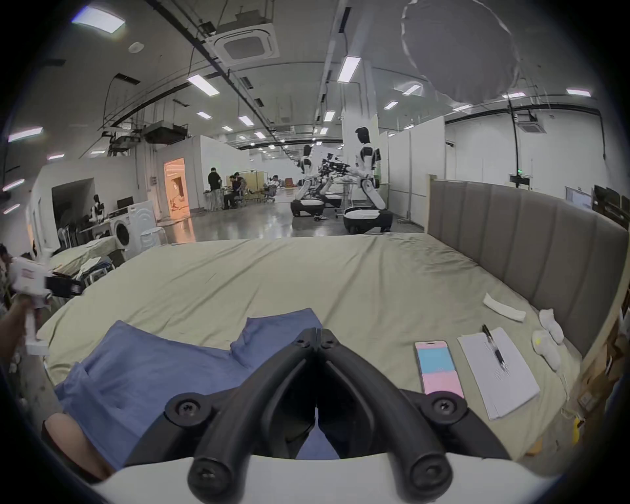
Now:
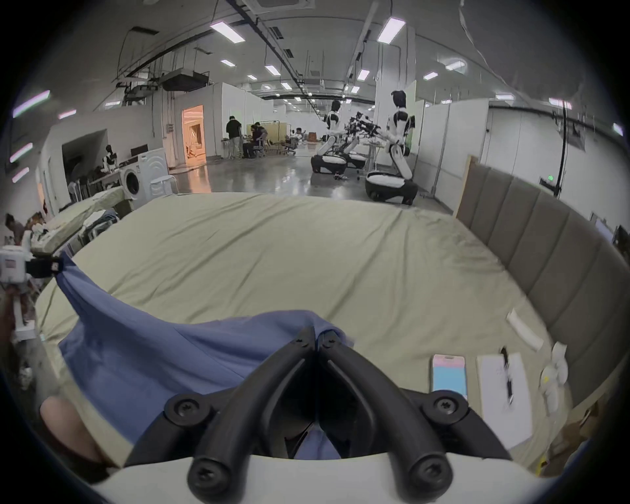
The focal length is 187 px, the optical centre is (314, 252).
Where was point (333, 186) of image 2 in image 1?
[314, 227]
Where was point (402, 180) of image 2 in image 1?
[376, 211]
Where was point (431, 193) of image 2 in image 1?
[407, 218]
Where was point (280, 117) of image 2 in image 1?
[257, 166]
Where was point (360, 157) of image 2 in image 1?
[336, 196]
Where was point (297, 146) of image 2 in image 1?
[276, 193]
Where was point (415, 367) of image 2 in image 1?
[401, 351]
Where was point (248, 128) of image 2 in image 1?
[227, 179]
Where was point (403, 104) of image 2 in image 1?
[367, 140]
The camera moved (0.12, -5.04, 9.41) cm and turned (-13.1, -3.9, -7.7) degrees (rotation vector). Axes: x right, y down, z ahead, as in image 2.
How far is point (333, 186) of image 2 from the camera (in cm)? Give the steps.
In image 1: (314, 227)
Lens distortion: small
With the camera's turn undone = (314, 227) rotated by (13.1, 3.9, 7.7) degrees = (334, 182)
Parallax in y = 182 - 186 = -4 px, too small to triangulate
Depth ≈ 299.1 cm
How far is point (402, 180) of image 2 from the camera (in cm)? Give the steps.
In image 1: (376, 211)
Lens distortion: too large to triangulate
Depth ≈ 220.0 cm
